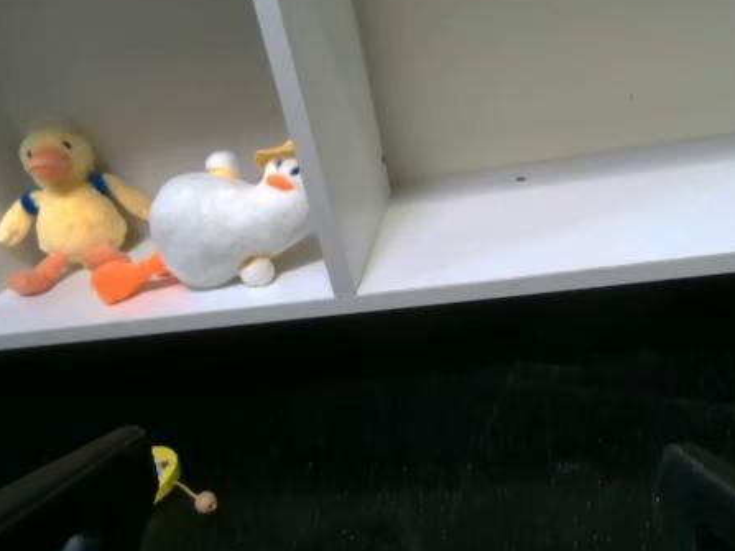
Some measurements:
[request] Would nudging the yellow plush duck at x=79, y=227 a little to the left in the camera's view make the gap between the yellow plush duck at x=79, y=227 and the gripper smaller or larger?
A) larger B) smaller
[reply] A
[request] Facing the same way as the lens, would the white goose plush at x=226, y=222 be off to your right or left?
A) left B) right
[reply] A
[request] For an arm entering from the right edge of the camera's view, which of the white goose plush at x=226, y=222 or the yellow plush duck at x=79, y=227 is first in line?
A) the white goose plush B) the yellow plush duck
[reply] A
